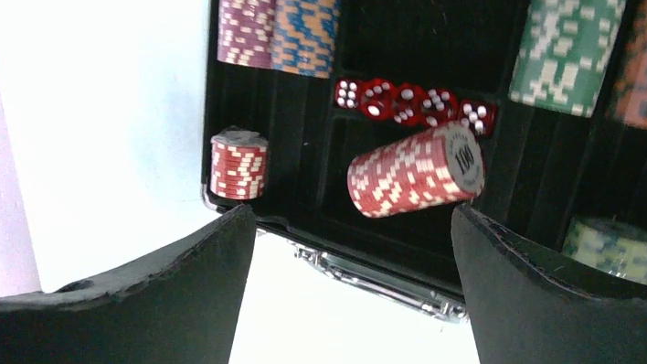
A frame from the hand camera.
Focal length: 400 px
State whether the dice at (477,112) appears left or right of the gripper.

From the hand's current position, the dice at (477,112) is to the right.

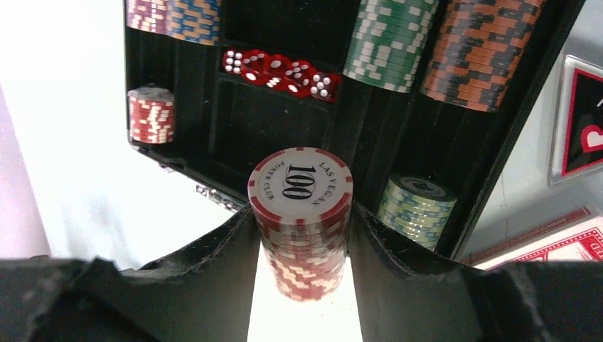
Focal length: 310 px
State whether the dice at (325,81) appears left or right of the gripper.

From the hand's current position, the dice at (325,81) is to the right.

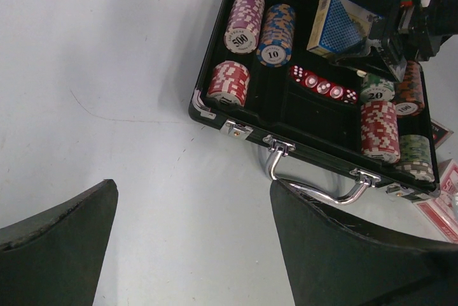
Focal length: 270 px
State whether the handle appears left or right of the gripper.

From the hand's current position, the handle is to the right.

